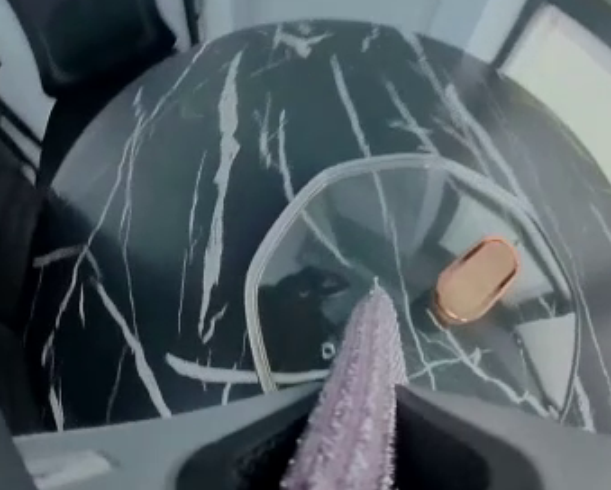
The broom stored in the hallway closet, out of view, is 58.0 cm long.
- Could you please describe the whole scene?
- A round, dark table with white marble-like veins fills most of the view, and a clear round lid with a copper-coloured handle rests on it. A pinkish, textured gripper finger reaches up from the bottom edge. The surroundings behind the table are pale and blurry.
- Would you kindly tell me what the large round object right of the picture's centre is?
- It looks like a clear glass lid with a copper-coloured handle.
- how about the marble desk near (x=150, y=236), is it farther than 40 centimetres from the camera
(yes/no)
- No.
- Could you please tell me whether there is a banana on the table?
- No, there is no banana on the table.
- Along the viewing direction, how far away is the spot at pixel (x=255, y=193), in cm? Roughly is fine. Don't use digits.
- Twenty-five centimetres.
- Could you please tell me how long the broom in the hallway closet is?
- The broom in the hallway closet is 58.0 cm long.
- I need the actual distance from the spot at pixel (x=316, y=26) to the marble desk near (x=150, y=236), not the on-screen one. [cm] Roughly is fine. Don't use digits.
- Forty-four centimetres.
